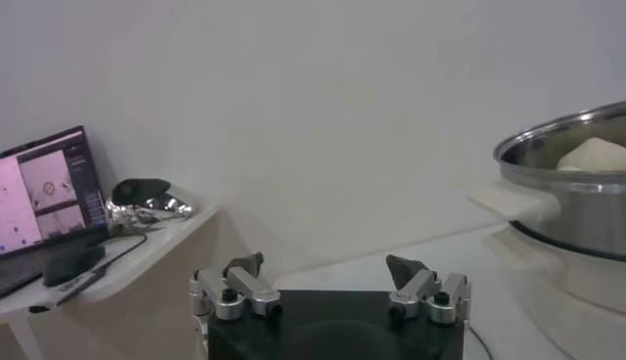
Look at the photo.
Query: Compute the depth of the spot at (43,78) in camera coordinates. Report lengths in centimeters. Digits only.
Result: 72.3
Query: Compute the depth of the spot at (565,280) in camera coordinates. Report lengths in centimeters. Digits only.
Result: 29.9
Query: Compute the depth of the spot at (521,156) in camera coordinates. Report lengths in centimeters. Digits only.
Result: 41.2
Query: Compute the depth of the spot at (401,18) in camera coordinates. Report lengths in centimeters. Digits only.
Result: 60.4
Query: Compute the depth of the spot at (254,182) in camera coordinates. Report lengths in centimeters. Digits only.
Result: 71.6
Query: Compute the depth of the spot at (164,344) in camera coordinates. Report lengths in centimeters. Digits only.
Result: 84.8
